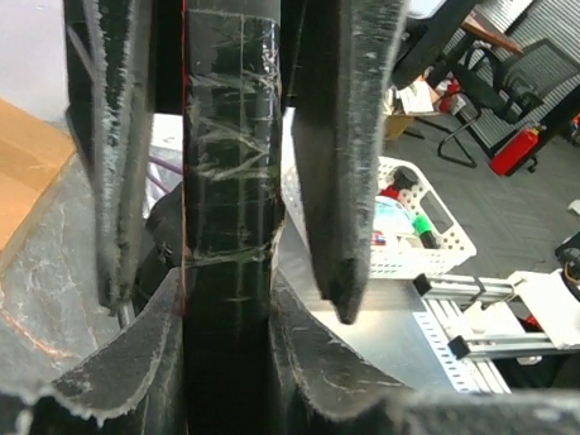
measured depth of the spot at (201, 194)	9.8 cm
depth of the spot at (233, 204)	9.9 cm
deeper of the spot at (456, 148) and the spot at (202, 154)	the spot at (456, 148)
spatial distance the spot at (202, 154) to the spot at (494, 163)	434.5 cm
